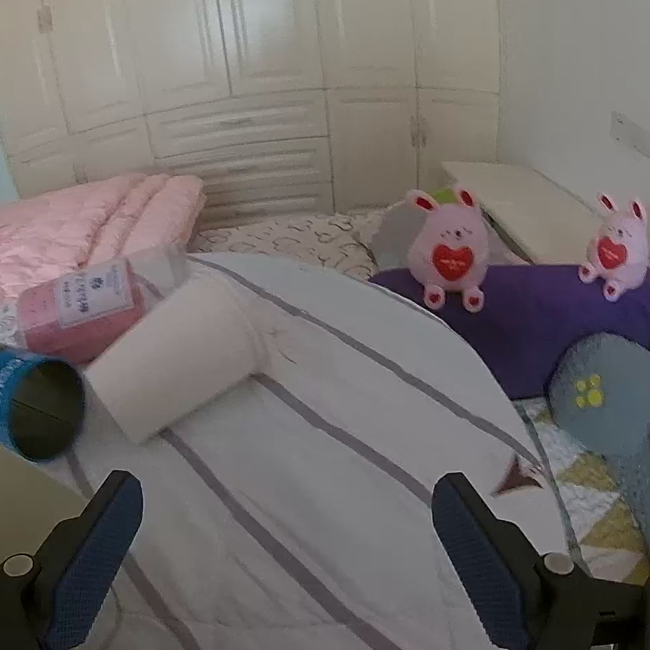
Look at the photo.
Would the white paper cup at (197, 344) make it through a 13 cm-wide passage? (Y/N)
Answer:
Y.
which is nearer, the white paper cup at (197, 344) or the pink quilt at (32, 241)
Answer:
The white paper cup.
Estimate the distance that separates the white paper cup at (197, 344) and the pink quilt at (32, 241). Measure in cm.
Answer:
Approximately 106.1 cm.
